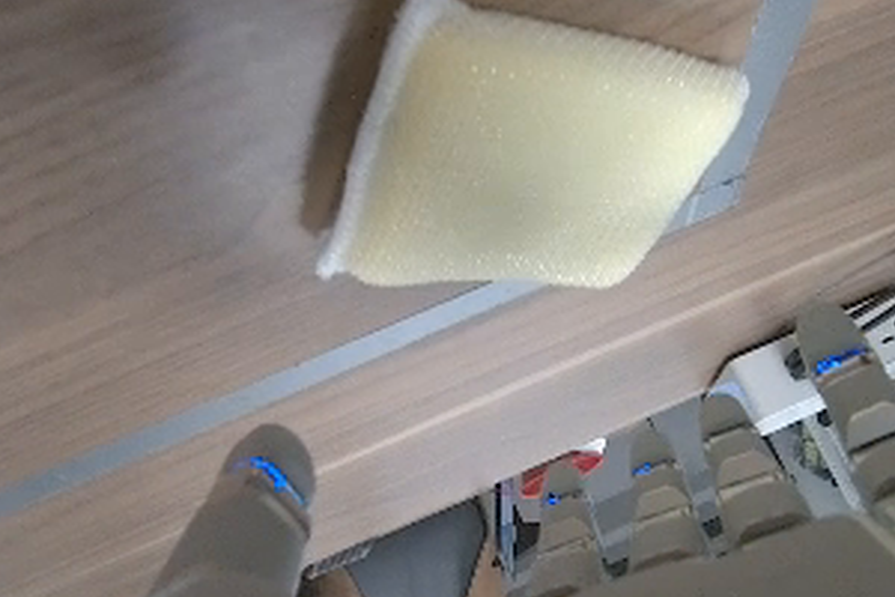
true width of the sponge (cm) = 6.6
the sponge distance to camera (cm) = 15.9
